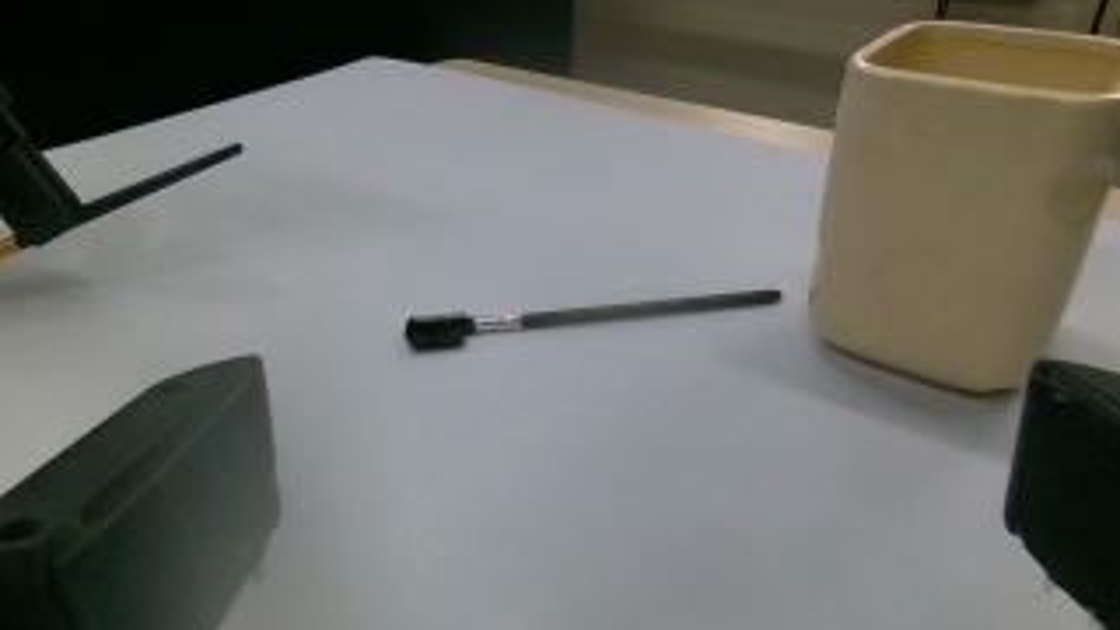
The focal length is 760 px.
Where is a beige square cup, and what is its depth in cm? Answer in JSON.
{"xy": [985, 110], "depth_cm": 22.1}
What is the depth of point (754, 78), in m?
1.582
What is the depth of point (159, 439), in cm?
6.7
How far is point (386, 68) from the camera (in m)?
0.679
